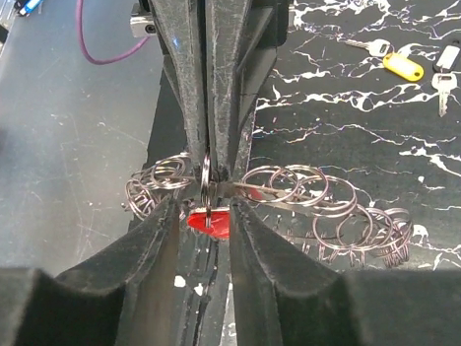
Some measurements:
Which side edge of the image is the yellow tag at <396, 62> not close to, right or left? -> Left.
After a horizontal flip of this photo, the yellow tag at <396, 62> would be on which side of the gripper: right or left? -> Left.
